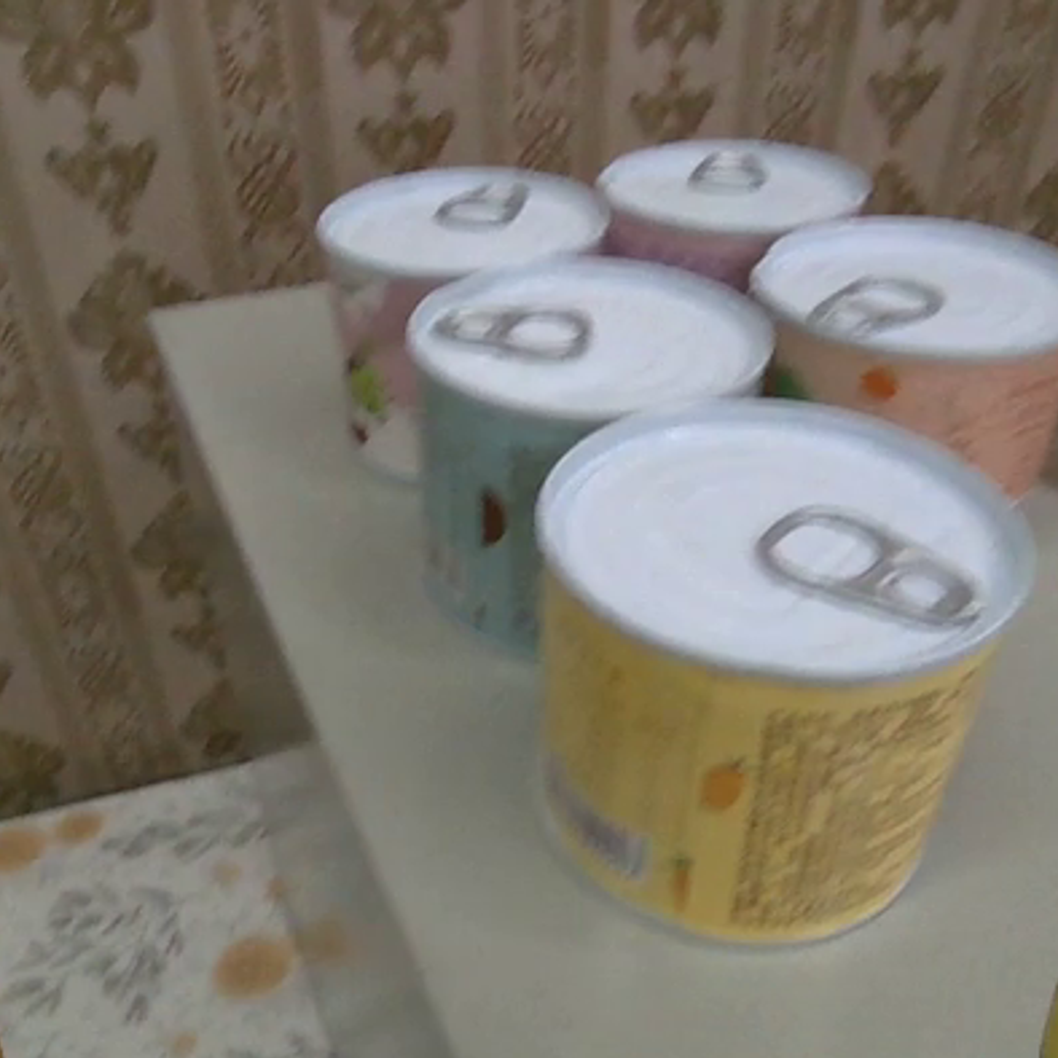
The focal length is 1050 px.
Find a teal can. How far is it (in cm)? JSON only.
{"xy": [541, 350], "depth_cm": 21.5}
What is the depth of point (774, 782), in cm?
15.4
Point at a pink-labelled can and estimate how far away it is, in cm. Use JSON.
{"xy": [941, 328], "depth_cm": 22.2}
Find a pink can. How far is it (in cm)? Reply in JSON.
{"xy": [702, 208], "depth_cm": 28.0}
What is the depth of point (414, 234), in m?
0.265
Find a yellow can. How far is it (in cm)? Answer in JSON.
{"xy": [788, 584], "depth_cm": 15.5}
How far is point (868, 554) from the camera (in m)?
0.161
